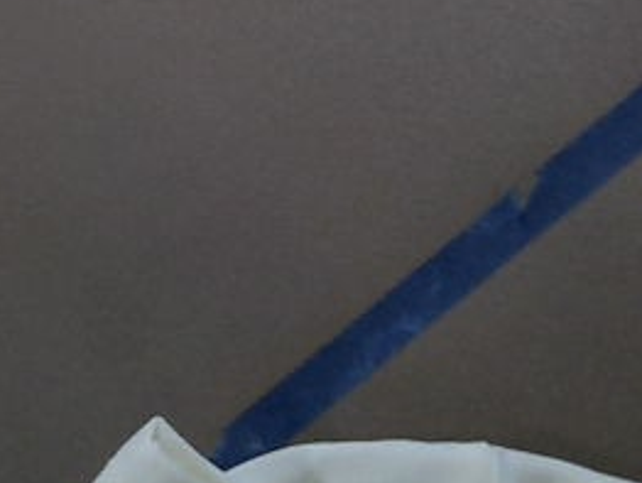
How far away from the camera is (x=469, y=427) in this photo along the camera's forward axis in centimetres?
21.4

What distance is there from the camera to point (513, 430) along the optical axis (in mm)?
213

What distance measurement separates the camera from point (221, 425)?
228 mm

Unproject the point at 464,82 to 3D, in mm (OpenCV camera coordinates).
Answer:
(28, -32, 228)

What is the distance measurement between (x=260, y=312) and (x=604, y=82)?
0.08 meters

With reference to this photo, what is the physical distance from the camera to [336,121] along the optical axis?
233 millimetres

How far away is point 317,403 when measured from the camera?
224 millimetres

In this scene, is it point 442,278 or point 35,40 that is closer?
point 442,278

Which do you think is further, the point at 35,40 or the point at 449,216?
the point at 35,40

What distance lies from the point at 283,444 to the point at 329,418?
0.036ft

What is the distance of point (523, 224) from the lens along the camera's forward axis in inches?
8.66

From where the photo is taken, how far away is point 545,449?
21.1cm

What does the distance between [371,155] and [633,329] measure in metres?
0.06

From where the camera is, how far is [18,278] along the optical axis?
246 millimetres

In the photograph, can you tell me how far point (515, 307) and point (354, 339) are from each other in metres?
0.03

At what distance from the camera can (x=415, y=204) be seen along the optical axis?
8.90 inches

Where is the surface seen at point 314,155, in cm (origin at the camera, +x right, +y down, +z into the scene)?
(-0.1, -1.8, 23.3)

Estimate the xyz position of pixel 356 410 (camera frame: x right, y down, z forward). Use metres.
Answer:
(0.007, 0.033, 0.221)

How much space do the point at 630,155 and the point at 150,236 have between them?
0.10 meters
